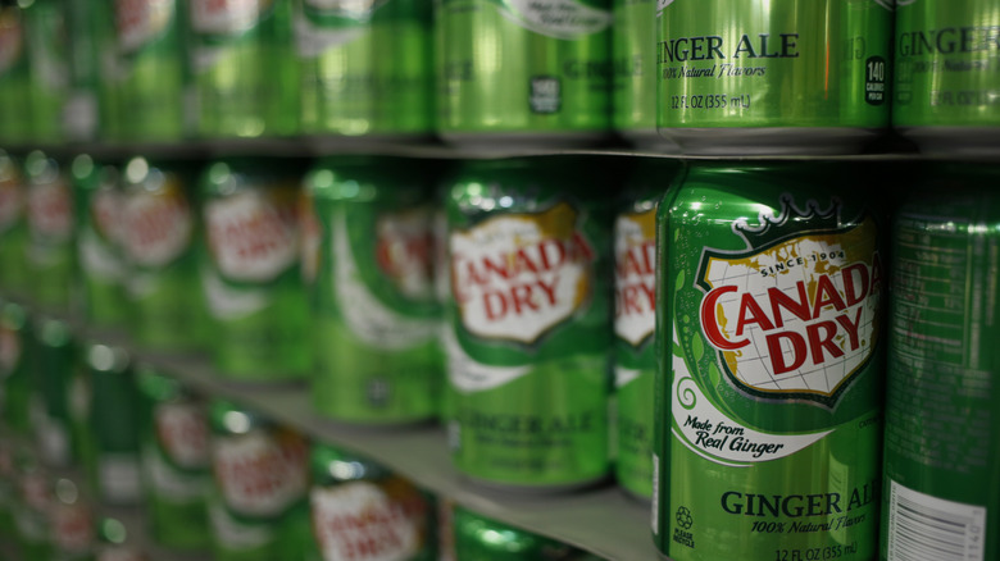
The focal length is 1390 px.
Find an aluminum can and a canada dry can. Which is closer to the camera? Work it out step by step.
Aluminum can: pixel (637, 323), depth: about 49.8 cm
Canada dry can: pixel (768, 366), depth: about 41.4 cm
Comparison: 41.4 < 49.8
Answer: canada dry can
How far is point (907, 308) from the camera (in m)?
0.41
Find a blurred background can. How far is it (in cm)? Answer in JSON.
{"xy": [531, 322], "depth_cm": 50.2}
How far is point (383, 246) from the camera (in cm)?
59.1
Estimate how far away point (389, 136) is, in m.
0.56
